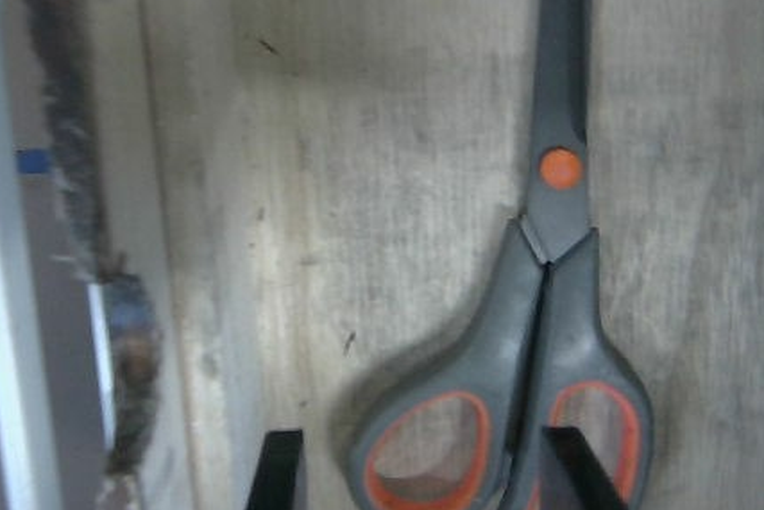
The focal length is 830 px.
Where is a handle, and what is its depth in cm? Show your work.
Pixel: (584, 385)
Endpoints: (526, 408), (651, 437)
Size in the image = sqrt((651 - 526)^2 + (437 - 408)^2) = 128 px
Real size ≈ 3.4 cm
Depth = focal length * real size / size in the image = 830 * 3.4 / 128 = 22.0 cm
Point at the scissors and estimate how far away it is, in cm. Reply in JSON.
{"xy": [449, 439], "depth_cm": 22.8}
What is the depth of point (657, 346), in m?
0.22
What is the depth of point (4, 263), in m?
0.19
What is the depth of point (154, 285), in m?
0.18
